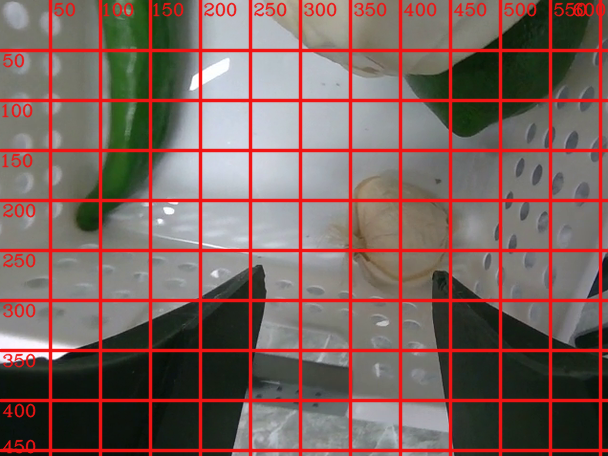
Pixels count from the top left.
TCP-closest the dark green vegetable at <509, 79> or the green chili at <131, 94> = The dark green vegetable
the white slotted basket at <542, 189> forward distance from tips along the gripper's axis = 3 cm
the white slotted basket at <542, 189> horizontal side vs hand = Right
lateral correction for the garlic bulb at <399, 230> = Right
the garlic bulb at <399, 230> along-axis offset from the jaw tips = 4 cm
